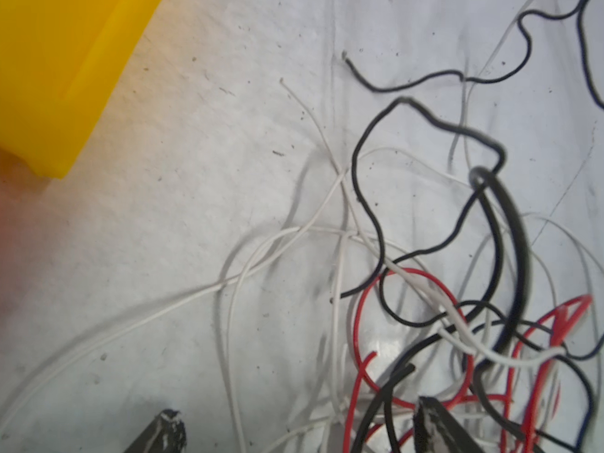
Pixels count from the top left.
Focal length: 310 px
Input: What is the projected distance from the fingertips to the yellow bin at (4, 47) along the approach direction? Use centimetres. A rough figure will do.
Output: Something like 1 cm.
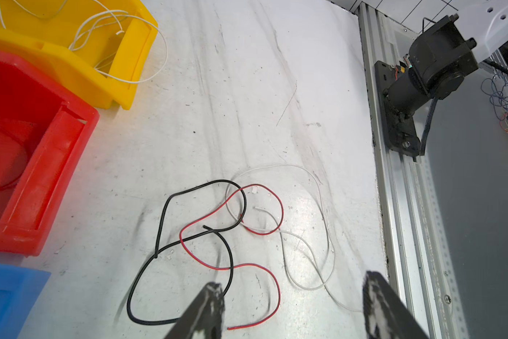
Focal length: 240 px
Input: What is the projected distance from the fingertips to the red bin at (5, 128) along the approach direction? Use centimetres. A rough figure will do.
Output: Something like 14 cm.
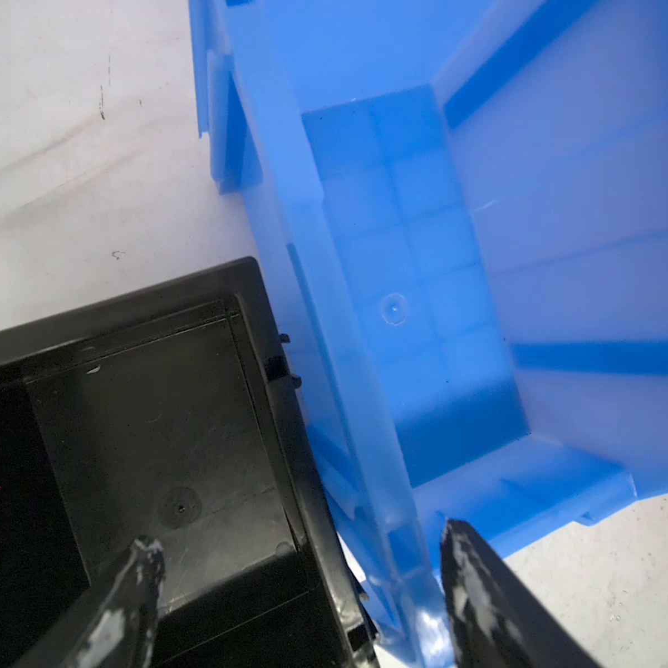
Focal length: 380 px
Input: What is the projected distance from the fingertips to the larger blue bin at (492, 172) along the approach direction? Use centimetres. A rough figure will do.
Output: Something like 15 cm.
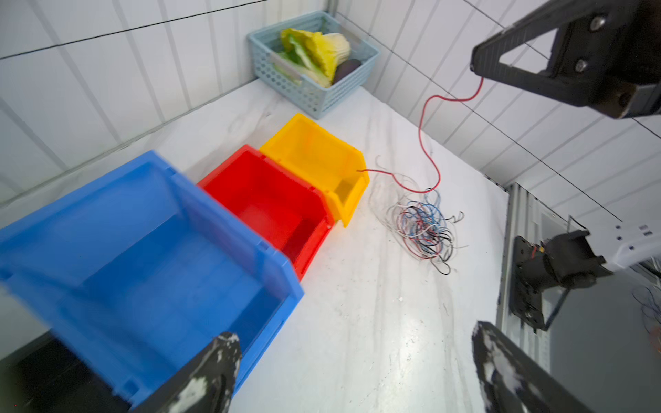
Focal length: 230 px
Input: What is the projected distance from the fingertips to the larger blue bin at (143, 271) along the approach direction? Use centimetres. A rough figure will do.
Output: Something like 17 cm.
